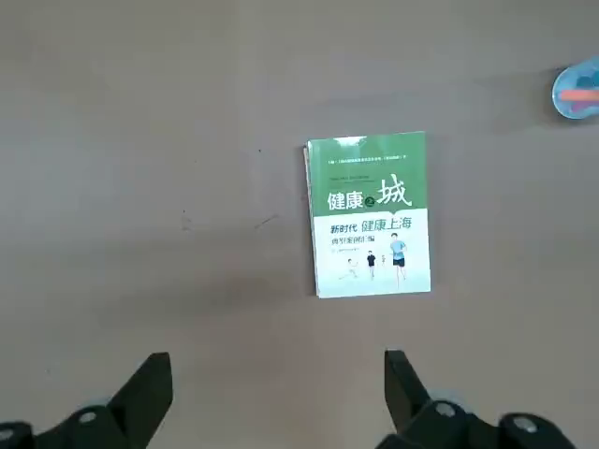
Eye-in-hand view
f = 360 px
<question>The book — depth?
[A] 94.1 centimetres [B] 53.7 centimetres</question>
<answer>[B]</answer>
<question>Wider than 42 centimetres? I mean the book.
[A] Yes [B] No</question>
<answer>[B]</answer>
